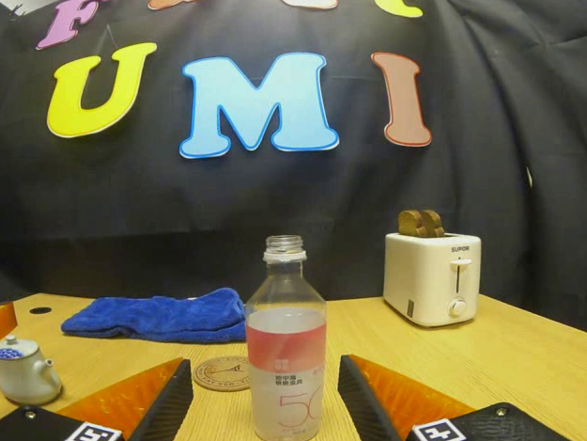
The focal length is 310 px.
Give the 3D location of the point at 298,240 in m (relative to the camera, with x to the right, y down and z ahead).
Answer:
(0.003, 0.016, 0.210)

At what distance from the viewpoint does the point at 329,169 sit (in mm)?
661

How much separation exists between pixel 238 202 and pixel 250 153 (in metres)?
0.13

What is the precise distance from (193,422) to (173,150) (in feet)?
2.02

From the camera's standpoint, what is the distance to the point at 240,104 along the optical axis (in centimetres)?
64.8

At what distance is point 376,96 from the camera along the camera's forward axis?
26.31 inches

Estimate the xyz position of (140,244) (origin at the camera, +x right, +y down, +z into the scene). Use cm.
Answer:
(-35.8, 6.0, 63.5)

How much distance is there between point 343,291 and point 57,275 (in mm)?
757

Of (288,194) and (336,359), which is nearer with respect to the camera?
(336,359)

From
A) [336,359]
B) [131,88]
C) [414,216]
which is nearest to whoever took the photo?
[336,359]

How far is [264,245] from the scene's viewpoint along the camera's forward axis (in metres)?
0.66

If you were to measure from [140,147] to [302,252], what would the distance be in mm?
609

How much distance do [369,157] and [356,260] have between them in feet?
0.89

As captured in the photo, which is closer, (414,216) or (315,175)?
(414,216)

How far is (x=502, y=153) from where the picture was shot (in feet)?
2.24

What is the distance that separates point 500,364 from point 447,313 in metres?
0.15

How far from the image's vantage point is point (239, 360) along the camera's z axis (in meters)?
0.35

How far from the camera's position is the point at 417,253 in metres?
0.45

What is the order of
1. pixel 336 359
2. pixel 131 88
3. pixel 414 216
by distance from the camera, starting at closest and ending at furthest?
pixel 336 359 → pixel 414 216 → pixel 131 88

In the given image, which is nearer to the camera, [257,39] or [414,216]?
[414,216]

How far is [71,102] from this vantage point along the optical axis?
60.2 centimetres

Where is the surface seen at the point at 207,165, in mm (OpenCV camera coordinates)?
(-192, -143, 643)

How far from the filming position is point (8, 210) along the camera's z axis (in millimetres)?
578
